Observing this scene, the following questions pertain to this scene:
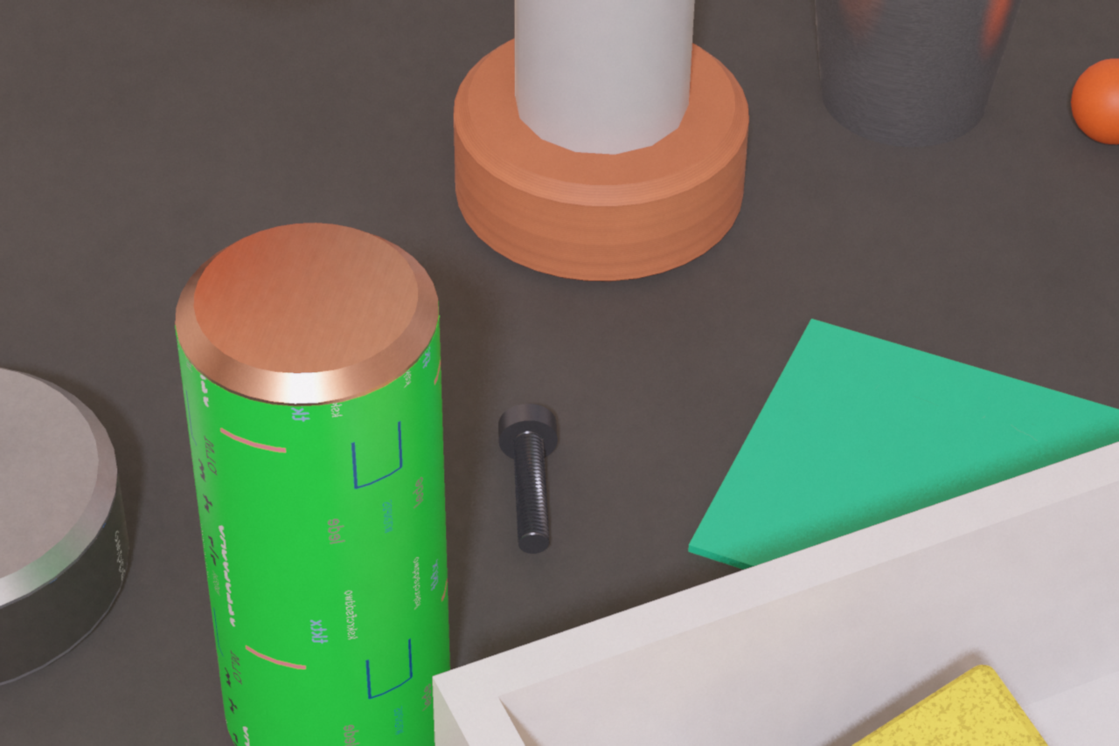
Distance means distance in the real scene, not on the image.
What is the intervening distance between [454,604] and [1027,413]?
0.163 m

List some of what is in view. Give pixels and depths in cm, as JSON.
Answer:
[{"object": "bolt", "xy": [529, 452], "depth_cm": 66.1}]

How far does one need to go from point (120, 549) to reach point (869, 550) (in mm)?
191

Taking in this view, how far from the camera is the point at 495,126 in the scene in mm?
718

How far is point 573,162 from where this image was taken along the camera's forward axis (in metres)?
0.707

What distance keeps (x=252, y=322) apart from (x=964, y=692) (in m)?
0.166

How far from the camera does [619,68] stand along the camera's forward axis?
690mm

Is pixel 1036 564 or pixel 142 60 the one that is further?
pixel 142 60

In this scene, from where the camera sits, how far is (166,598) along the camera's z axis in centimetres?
63.9

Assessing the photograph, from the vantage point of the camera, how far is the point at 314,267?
1.728 feet

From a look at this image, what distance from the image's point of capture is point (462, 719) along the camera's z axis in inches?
20.37

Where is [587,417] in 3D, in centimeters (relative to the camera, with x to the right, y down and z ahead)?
(0.7, 1.2, 68.6)

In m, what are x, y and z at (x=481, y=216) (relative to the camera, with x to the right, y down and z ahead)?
(-0.022, -0.044, 0.725)

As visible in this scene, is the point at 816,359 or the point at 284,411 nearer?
the point at 284,411

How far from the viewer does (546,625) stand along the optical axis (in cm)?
63.4

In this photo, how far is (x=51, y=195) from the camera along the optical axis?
0.749m

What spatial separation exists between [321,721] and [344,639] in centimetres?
2.8

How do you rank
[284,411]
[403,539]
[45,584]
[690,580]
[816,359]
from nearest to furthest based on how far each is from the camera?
[284,411] < [403,539] < [45,584] < [690,580] < [816,359]
